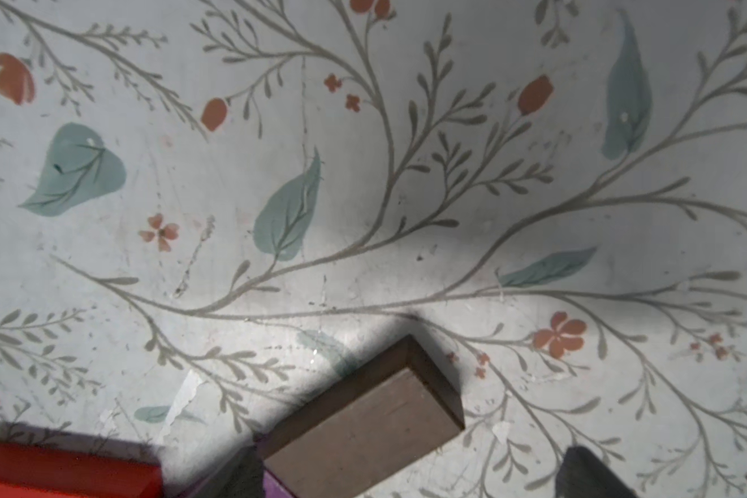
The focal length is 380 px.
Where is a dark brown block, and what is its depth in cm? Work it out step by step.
Location: (391, 411)
Opposite edges: (332, 386), (392, 474)
Apparent size = √((392 − 332)² + (474 − 386)²) = 107 px
True size ≈ 3.2 cm
Distance from the camera = focal length × true size ÷ apparent size = 380 × 3.2 ÷ 107 = 11.4 cm
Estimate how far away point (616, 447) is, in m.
0.135
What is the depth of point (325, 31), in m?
0.095
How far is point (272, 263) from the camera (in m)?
0.114
